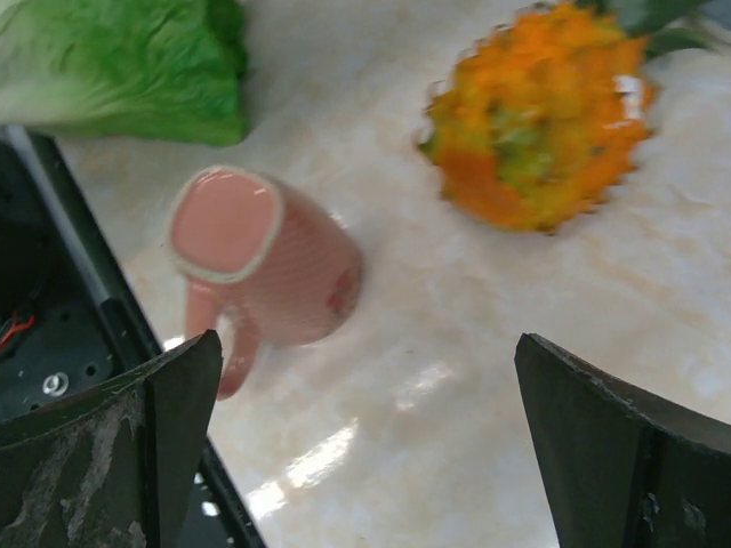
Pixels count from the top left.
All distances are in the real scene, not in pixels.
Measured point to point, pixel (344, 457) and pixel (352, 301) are nine centimetres apart.
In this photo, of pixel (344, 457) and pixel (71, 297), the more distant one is pixel (71, 297).
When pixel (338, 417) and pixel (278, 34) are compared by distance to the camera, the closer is pixel (338, 417).
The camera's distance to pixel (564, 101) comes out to twenty centimetres.
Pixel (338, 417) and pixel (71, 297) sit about nineteen centimetres from each other.
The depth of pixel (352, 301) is twenty-nine centimetres.
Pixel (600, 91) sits twenty centimetres from the camera.
